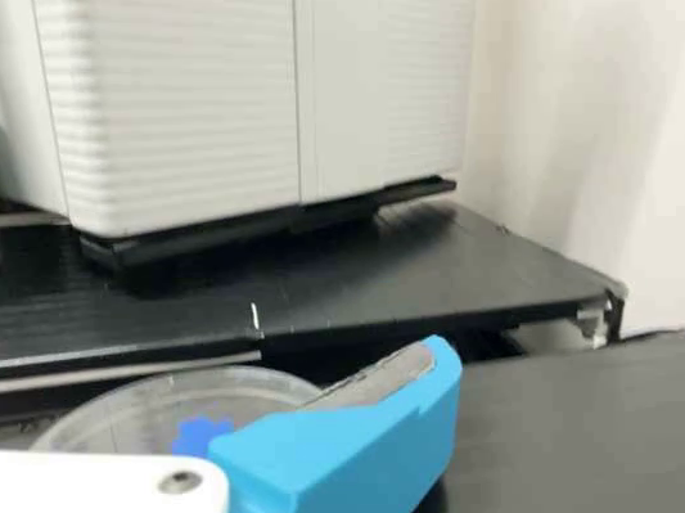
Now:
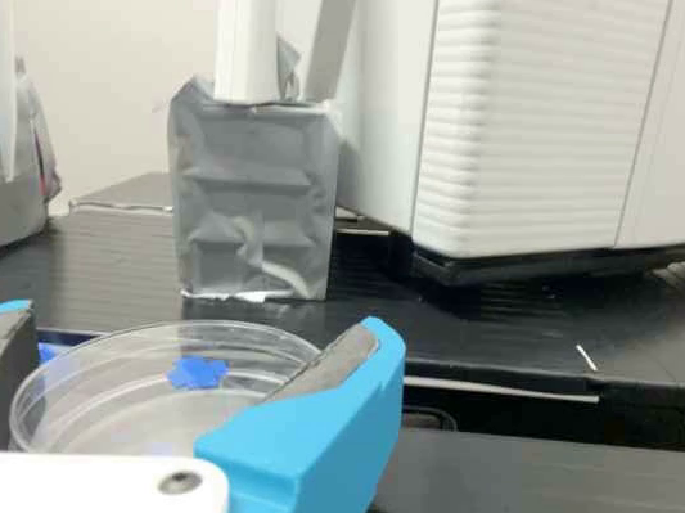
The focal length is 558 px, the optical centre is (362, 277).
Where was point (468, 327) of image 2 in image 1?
[146, 308]
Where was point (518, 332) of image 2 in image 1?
[199, 303]
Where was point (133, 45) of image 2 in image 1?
out of view
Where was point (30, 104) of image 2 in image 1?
out of view
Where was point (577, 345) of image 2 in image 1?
[252, 306]
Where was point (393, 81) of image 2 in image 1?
[15, 52]
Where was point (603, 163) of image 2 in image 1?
[262, 122]
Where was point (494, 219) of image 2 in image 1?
[147, 191]
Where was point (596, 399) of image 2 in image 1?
[259, 354]
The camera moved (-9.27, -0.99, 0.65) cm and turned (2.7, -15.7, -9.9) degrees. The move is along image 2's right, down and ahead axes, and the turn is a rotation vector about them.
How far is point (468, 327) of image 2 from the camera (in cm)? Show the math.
In image 1: (146, 308)
Lens distortion: small
Corrected for the turn = (146, 308) rotated by (-2.7, 15.7, 9.9) degrees = (304, 309)
Parallax in x = 304 - 468 = -164 px
Pixels from centre = 304 - 362 = -58 px
Depth = (focal length · move right - pixels from centre · move ahead) / parallax = (558 · (-9.27) - (-58) · 0.65) / (-164) = (-5172.66 - (-37.7)) / (-164) = -5134.96 / (-164) = 31.3 cm
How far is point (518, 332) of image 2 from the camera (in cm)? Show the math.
In image 1: (199, 303)
Lens distortion: small
Corrected for the turn = (199, 303) rotated by (-2.7, 15.7, 9.9) degrees = (351, 313)
Parallax in x = 351 - 518 = -167 px
Pixels from centre = 351 - 362 = -11 px
Depth = (focal length · move right - pixels from centre · move ahead) / parallax = (558 · (-9.27) - (-11) · 0.65) / (-167) = (-5172.66 - (-7.15)) / (-167) = -5165.51 / (-167) = 30.9 cm
